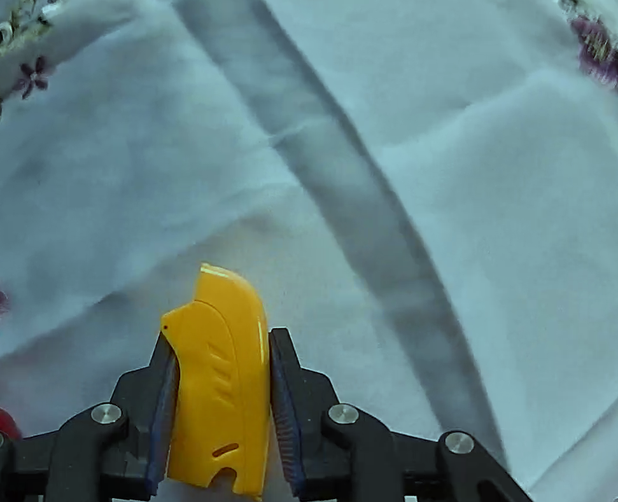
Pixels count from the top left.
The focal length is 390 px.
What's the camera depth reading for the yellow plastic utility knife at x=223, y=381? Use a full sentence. The distance between the camera and the yellow plastic utility knife at x=223, y=381 comes out to 4.0 inches.
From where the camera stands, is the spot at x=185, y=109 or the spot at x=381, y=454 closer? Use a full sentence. Between the spot at x=185, y=109 and the spot at x=381, y=454, the lens is nearest to the spot at x=381, y=454.
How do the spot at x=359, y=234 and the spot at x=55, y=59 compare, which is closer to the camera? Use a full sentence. In the depth comparison of the spot at x=359, y=234 and the spot at x=55, y=59, the closer one is the spot at x=359, y=234.
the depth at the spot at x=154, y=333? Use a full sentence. From where the picture was taken, the spot at x=154, y=333 is about 5.1 inches away.
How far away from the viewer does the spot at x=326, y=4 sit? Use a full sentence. The distance from the camera to the spot at x=326, y=4 is 6.9 inches.
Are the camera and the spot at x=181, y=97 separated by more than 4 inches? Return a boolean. true
